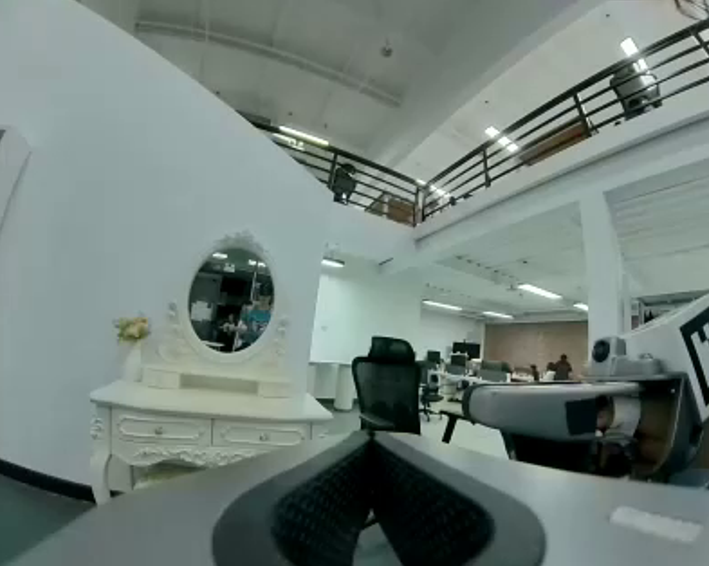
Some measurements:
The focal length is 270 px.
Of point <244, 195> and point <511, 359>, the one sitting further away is point <511, 359>.
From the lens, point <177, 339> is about 1.2 meters away.
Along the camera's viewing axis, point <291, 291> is 1.5 meters out.
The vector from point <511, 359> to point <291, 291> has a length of 5.8 meters.
